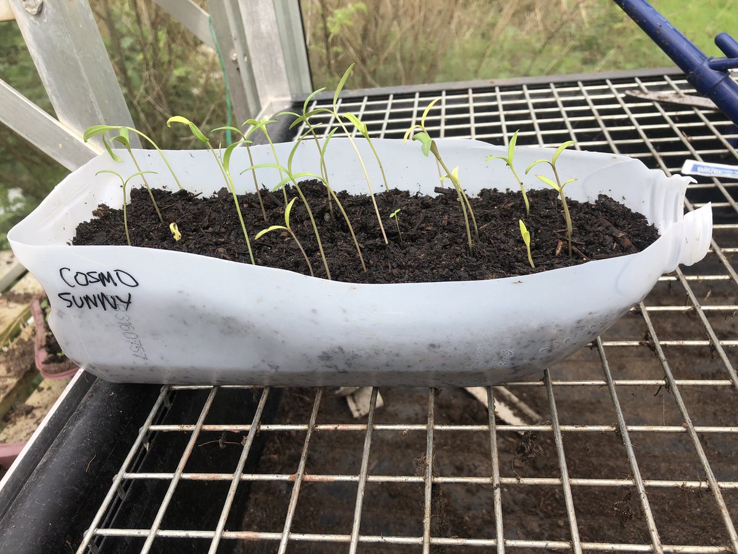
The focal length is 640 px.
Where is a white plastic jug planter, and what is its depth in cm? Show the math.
Location: (333, 314)
Opposite edges: (49, 294), (705, 252)
Size in pixels = sqrt((705 - 49)^2 + (294 - 252)^2) = 657 px
Physical size ≈ 22.9 cm
Depth = focal length * physical size / size in pixels = 640 * 22.9 / 657 = 22.3 cm
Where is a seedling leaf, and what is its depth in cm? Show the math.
Location: (342, 85)
Opposite edges: (333, 108), (351, 63)
Size in pixels = sqrt((351 - 333)^2 + (108 - 63)^2) = 48 px
Physical size ≈ 1.8 cm
Depth = focal length * physical size / size in pixels = 640 * 1.8 / 48 = 24.0 cm
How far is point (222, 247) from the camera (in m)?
0.270
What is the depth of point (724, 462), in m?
0.316
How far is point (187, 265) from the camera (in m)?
0.215
